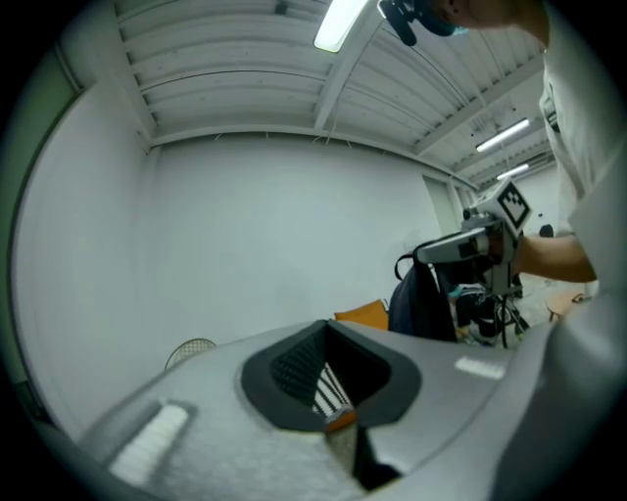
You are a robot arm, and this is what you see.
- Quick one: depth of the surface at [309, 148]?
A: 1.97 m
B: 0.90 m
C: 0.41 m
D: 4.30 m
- A
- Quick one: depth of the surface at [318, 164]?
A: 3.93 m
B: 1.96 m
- B
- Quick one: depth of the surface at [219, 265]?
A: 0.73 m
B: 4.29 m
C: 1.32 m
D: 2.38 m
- C
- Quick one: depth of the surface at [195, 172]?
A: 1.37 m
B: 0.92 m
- A
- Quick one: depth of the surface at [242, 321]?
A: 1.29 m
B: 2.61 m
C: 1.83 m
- A
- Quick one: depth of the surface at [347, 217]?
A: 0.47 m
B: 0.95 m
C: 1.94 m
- C
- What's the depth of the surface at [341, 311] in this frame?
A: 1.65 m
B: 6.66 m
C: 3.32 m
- A
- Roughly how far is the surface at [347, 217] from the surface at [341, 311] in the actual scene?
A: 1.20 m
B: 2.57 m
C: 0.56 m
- A
